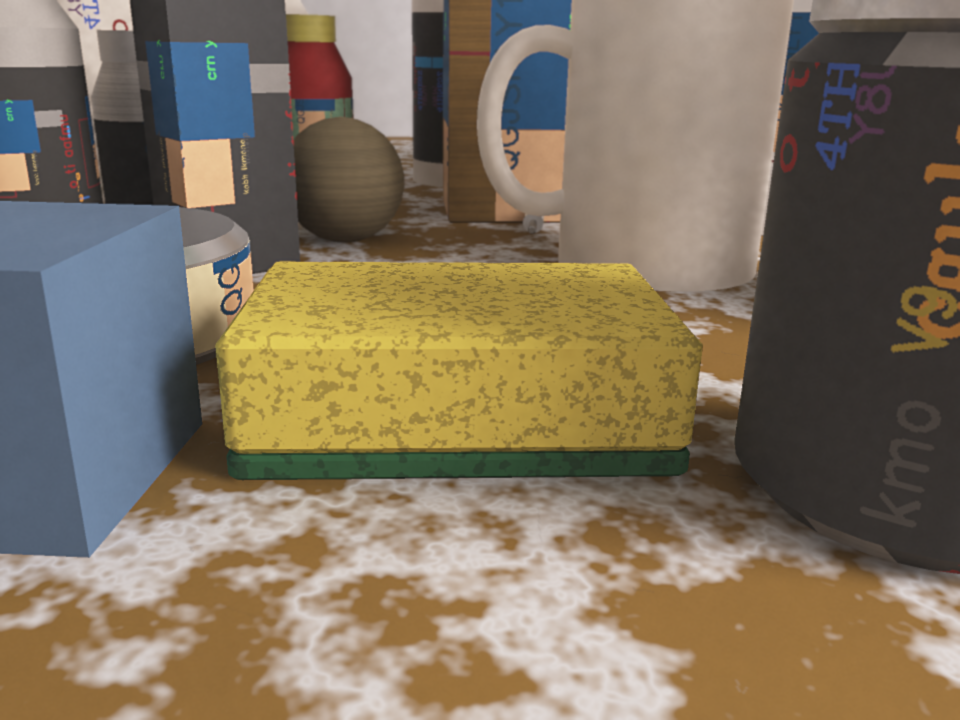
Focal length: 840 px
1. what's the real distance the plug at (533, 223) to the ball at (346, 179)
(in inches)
3.9
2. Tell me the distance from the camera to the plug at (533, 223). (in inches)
16.2
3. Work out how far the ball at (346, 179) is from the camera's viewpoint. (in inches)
14.3
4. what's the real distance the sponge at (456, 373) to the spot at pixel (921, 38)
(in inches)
4.0
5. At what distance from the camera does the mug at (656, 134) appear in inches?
12.2
